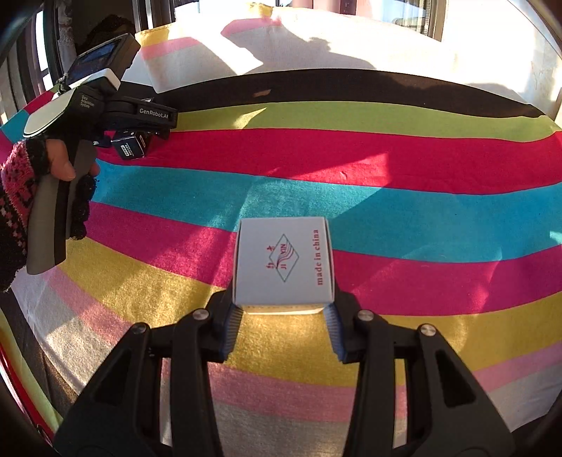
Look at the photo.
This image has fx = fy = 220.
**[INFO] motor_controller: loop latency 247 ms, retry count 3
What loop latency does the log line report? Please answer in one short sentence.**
The log line reports a loop latency of 247 ms.

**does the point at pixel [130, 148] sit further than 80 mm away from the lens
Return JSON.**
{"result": true}

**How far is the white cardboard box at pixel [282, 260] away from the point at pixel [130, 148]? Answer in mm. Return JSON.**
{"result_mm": 221}

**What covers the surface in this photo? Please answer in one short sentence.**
The surface is covered by a cloth with broad, multicoloured stripes.

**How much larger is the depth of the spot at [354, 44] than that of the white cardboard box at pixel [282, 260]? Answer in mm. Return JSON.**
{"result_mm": 67}

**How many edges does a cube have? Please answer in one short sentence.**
A cube has twelve edges.

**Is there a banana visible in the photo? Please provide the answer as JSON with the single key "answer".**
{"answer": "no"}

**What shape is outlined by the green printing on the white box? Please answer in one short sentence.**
The printing on the white box is red rather than green, and it outlines a diamond.

